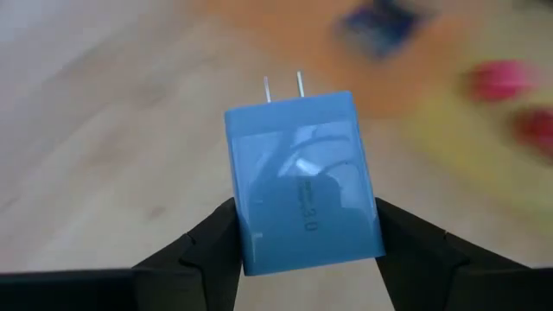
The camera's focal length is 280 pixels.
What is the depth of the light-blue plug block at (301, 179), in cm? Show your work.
Real size ≈ 5.4 cm
Opposite edges: (289, 99), (314, 265)
Apparent size = √((314 - 289)² + (265 - 99)²) = 168 px
Distance = focal length · real size / apparent size = 280 · 5.4 / 168 = 9.0 cm
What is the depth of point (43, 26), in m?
0.231
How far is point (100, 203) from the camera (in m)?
0.200
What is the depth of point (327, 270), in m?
0.224
